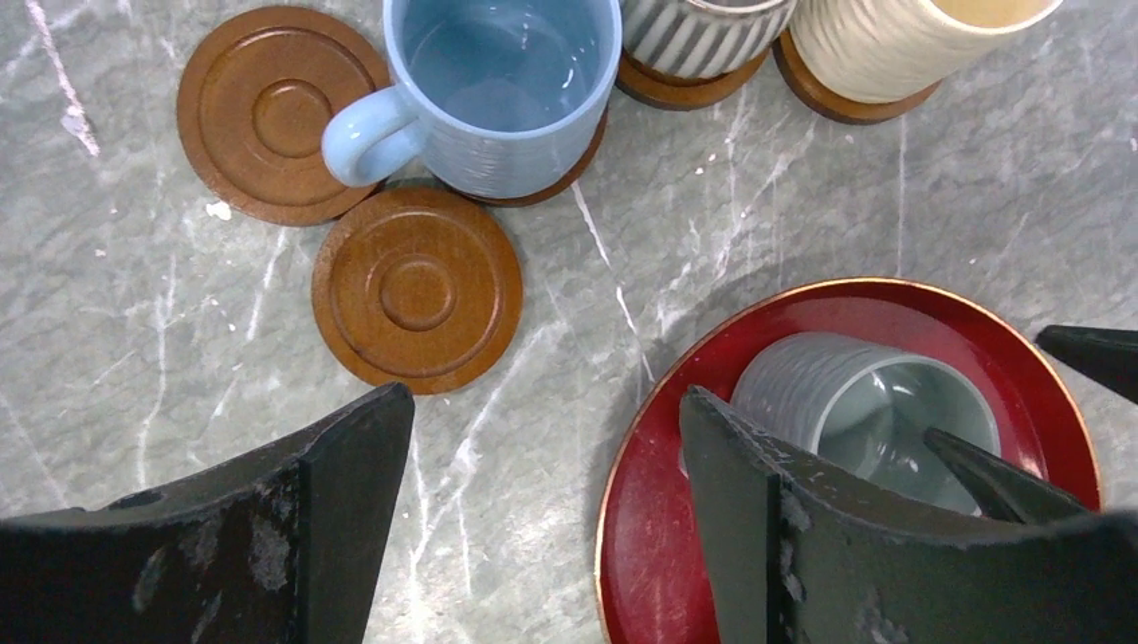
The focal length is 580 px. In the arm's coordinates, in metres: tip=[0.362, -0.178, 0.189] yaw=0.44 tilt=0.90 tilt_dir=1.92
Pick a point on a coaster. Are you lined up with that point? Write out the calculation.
Coaster: pixel (416, 278)
Going straight down, the gripper lands at: (519, 359)
Error right in the picture ≈ -0.055 m
Error up in the picture ≈ 0.043 m
Picture right, in the arm's axes = (cos(yaw), sin(yaw)) = (cos(0.44), sin(0.44)) = (0.905, 0.426)
Picture up, in the arm's axes = (-sin(yaw), cos(yaw)) = (-0.426, 0.905)
Move = error right × picture right + error up × picture up = -0.055 × (0.905, 0.426) + 0.043 × (-0.426, 0.905) = (-0.068, 0.015) m
Target = tip + move = (0.362, -0.178) + (-0.068, 0.015) = (0.294, -0.163) m
Distance to move = √((-0.068)² + 0.015²) = 0.070 m
Lined up (within 0.02 m)? 0.070 ≥ 0.02, so no
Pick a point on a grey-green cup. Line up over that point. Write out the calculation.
Grey-green cup: pixel (879, 403)
Going straight down, the gripper lands at: (519, 359)
Error right in the picture ≈ 0.208 m
Error up in the picture ≈ -0.023 m
Picture right, in the arm's axes = (cos(yaw), sin(yaw)) = (cos(0.44), sin(0.44)) = (0.905, 0.426)
Picture up, in the arm's axes = (-sin(yaw), cos(yaw)) = (-0.426, 0.905)
Move = error right × picture right + error up × picture up = 0.208 × (0.905, 0.426) + (-0.023) × (-0.426, 0.905) = (0.198, 0.068) m
Target = tip + move = (0.362, -0.178) + (0.198, 0.068) = (0.560, -0.110) m
Distance to move = √(0.198² + 0.068²) = 0.209 m
Lined up before moving (within 0.02 m)? 0.209 ≥ 0.02, so no
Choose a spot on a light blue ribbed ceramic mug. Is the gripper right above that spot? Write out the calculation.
Light blue ribbed ceramic mug: pixel (503, 63)
Going straight down, the gripper lands at: (519, 359)
Error right in the picture ≈ -0.010 m
Error up in the picture ≈ 0.156 m
Picture right, in the arm's axes = (cos(yaw), sin(yaw)) = (cos(0.44), sin(0.44)) = (0.905, 0.426)
Picture up, in the arm's axes = (-sin(yaw), cos(yaw)) = (-0.426, 0.905)
Move = error right × picture right + error up × picture up = -0.010 × (0.905, 0.426) + 0.156 × (-0.426, 0.905) = (-0.076, 0.137) m
Target = tip + move = (0.362, -0.178) + (-0.076, 0.137) = (0.286, -0.041) m
Distance to move = √((-0.076)² + 0.137²) = 0.157 m
Lined up (within 0.02 m)? 0.157 ≥ 0.02, so no
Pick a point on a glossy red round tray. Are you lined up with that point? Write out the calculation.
Glossy red round tray: pixel (898, 314)
Going straight down, the gripper lands at: (519, 359)
Error right in the picture ≈ 0.223 m
Error up in the picture ≈ 0.029 m
Picture right, in the arm's axes = (cos(yaw), sin(yaw)) = (cos(0.44), sin(0.44)) = (0.905, 0.426)
Picture up, in the arm's axes = (-sin(yaw), cos(yaw)) = (-0.426, 0.905)
Move = error right × picture right + error up × picture up = 0.223 × (0.905, 0.426) + 0.029 × (-0.426, 0.905) = (0.189, 0.121) m
Target = tip + move = (0.362, -0.178) + (0.189, 0.121) = (0.551, -0.057) m
Distance to move = √(0.189² + 0.121²) = 0.224 m
Lined up (within 0.02 m)? 0.224 ≥ 0.02, so no
